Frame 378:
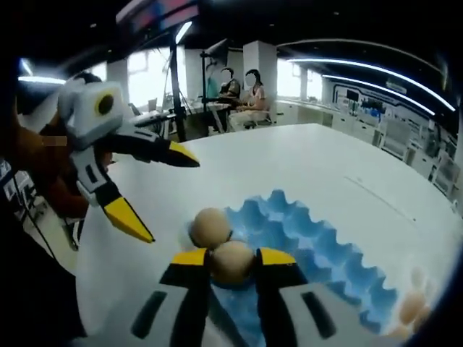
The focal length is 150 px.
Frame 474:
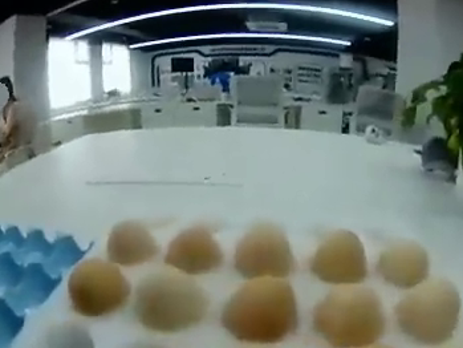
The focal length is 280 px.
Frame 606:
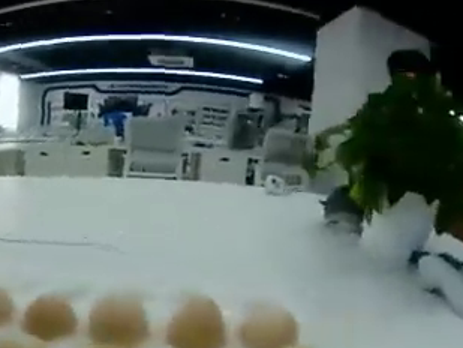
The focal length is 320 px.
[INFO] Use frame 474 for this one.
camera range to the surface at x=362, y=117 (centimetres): 241
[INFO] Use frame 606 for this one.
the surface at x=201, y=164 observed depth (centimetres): 267
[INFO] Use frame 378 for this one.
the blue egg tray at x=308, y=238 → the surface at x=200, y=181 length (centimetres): 22
